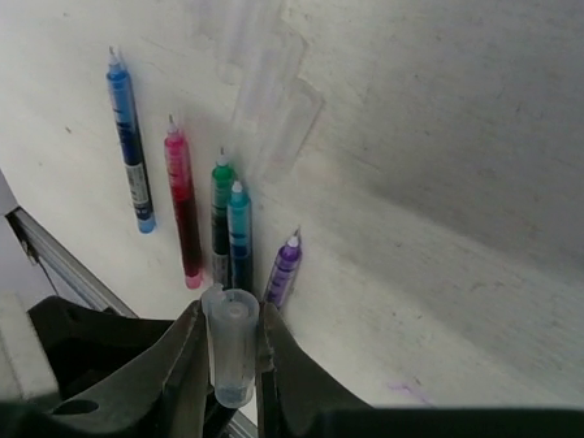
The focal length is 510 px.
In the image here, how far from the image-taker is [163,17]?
193 mm

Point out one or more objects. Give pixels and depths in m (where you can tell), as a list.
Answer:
- purple pen (282, 270): 0.217 m
- clear caps (269, 65)

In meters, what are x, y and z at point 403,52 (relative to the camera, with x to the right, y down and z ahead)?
(0.027, -0.041, 0.131)

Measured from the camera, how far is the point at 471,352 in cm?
17.2

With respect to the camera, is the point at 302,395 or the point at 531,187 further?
the point at 531,187

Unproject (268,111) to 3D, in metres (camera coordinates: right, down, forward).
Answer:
(-0.008, -0.037, 0.178)

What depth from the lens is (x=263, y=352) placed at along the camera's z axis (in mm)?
100

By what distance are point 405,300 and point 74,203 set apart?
330mm

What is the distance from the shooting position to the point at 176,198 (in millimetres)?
250

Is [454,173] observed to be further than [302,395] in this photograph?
Yes

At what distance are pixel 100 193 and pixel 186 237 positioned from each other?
0.394 ft

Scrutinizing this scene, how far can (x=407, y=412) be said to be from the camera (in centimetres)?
3.4

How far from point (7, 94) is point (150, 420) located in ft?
1.340

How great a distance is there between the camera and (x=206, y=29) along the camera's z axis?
0.586 feet

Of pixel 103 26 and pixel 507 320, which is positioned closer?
pixel 507 320

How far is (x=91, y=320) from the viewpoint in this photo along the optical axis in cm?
19.4

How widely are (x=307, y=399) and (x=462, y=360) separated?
0.385 ft

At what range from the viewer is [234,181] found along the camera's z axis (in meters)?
0.216
